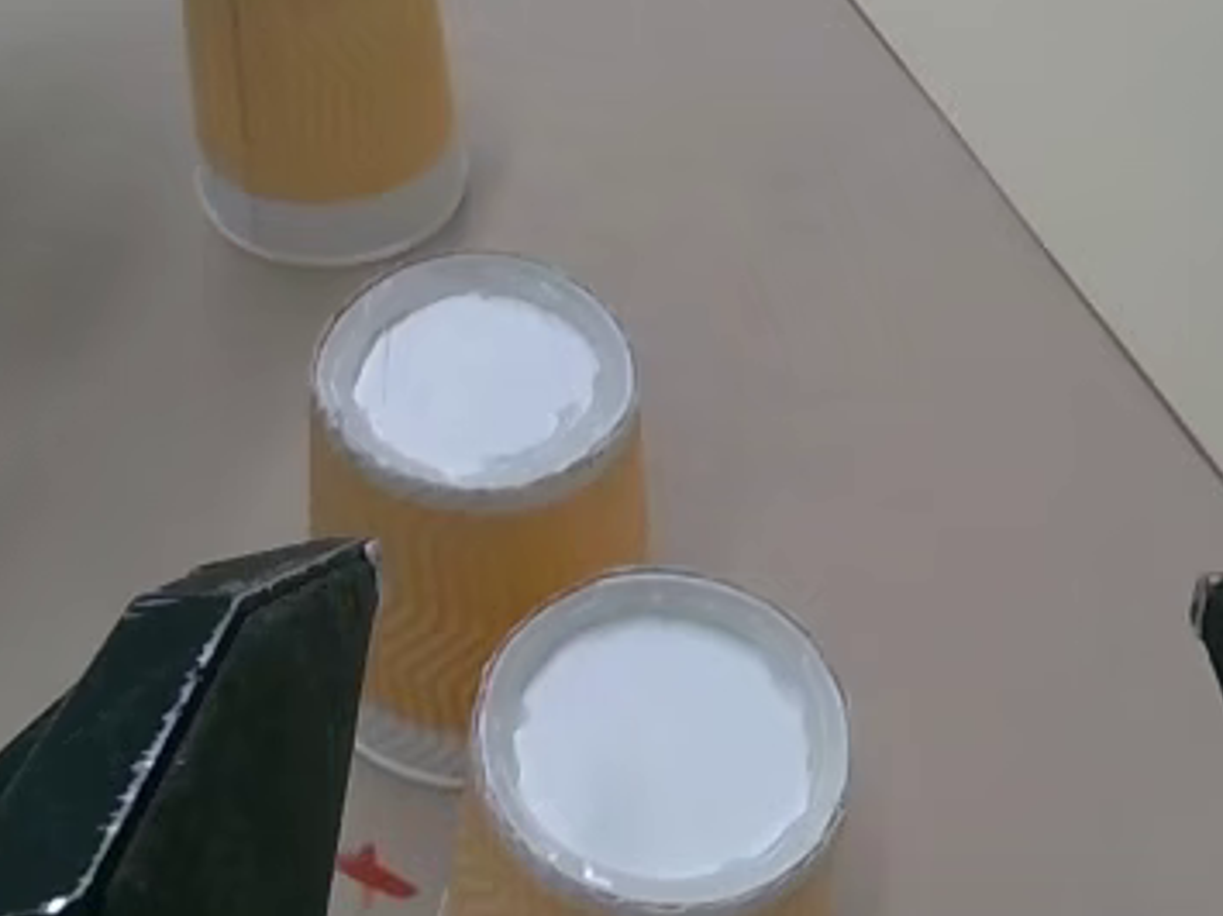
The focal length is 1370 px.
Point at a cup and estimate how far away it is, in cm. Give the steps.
Location: (335, 163)
Edge pixels: (190, 45), (441, 26)
Size in the image = sqrt((441 - 190)^2 + (45 - 26)^2) = 252 px
Physical size ≈ 5.6 cm
Distance from the camera = focal length * physical size / size in the image = 1370 * 5.6 / 252 = 30.4 cm
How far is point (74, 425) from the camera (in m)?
0.302
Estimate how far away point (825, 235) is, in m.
0.372
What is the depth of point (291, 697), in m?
0.080
